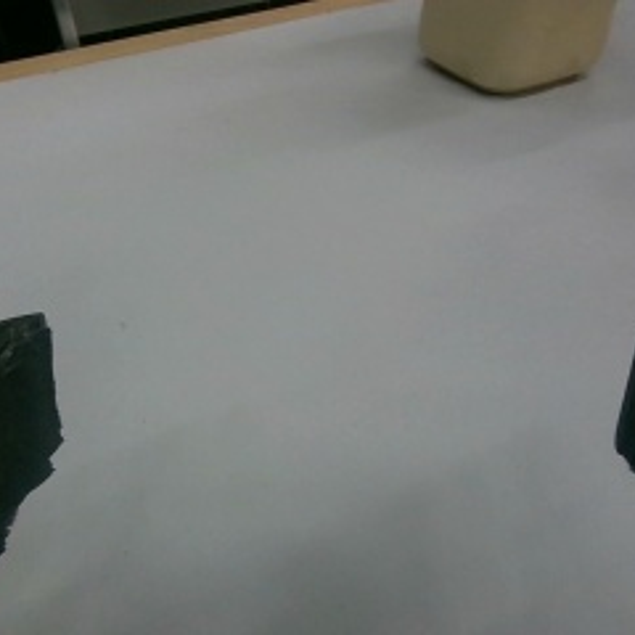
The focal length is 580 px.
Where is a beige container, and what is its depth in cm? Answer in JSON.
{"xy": [514, 46], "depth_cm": 28.7}
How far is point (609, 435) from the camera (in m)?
0.156
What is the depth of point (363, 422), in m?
0.162
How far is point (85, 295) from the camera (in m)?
0.206
